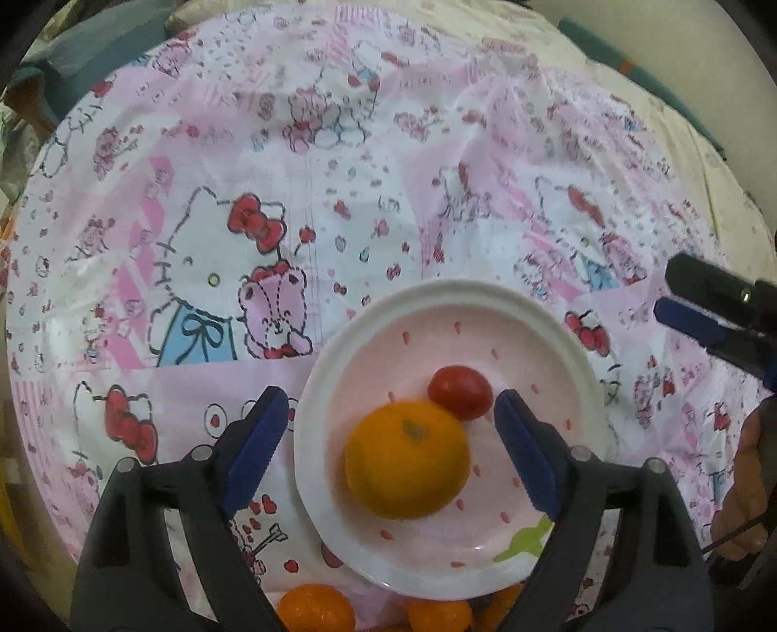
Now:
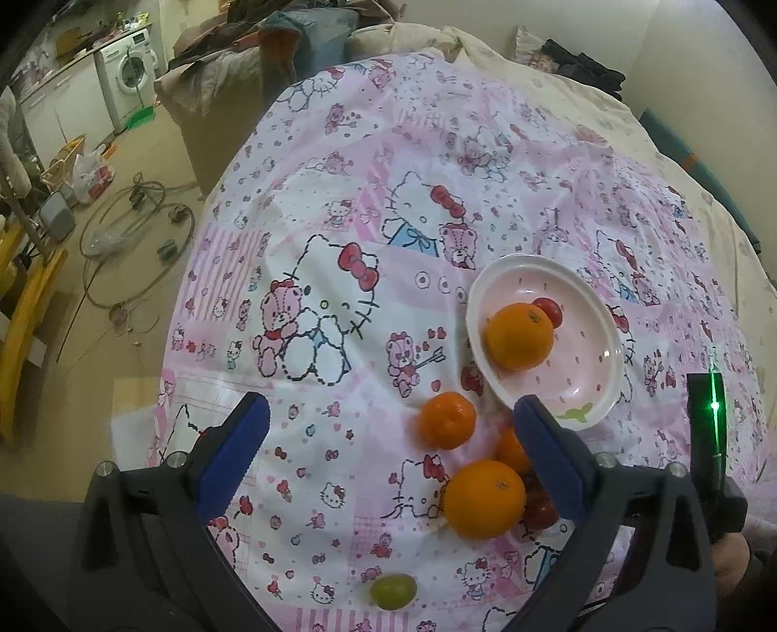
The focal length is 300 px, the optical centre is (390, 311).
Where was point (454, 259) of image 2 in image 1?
[269, 345]
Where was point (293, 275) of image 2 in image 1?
[82, 454]
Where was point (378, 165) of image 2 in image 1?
[149, 204]
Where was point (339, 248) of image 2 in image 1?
[102, 403]
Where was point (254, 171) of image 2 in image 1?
[30, 289]
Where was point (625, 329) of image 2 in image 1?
[605, 350]
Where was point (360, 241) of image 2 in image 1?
[123, 378]
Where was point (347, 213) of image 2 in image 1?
[101, 331]
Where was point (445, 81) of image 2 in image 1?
[286, 26]
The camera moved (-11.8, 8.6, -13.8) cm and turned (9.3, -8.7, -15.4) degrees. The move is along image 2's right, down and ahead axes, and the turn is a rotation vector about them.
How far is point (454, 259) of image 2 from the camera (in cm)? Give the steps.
In image 1: (269, 345)
Lens distortion: too large to triangulate
Depth ≈ 30.6 cm
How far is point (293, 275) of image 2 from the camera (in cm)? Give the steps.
In image 1: (82, 454)
Lens distortion: too large to triangulate
Depth ≈ 25.0 cm
